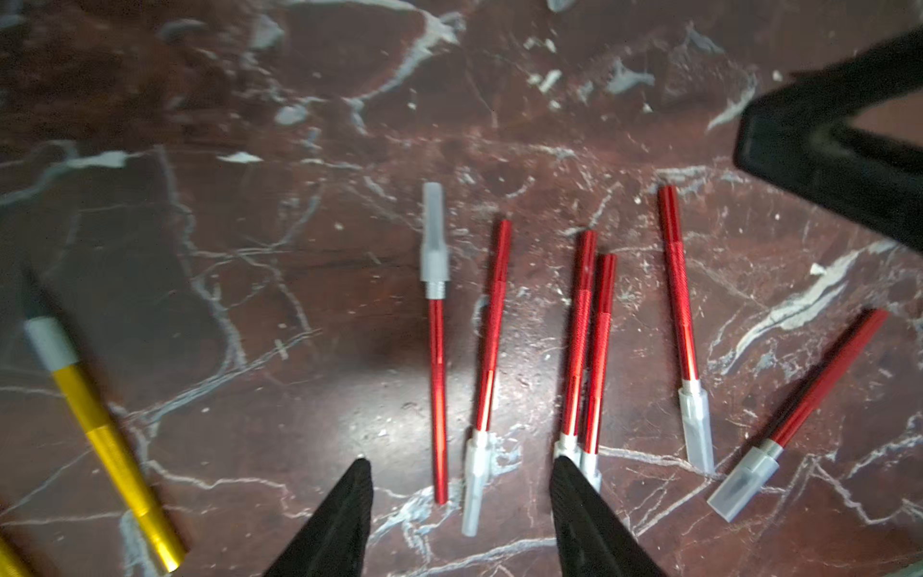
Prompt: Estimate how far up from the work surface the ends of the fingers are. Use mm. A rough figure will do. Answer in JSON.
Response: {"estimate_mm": 64}

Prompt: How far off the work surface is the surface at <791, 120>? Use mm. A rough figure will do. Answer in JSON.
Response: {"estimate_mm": 88}

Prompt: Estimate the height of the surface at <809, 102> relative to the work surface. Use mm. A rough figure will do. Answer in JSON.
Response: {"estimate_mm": 91}

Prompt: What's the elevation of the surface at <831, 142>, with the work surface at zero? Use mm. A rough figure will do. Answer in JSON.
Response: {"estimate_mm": 93}

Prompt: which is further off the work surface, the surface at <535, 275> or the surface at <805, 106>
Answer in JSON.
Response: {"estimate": "surface at <805, 106>"}

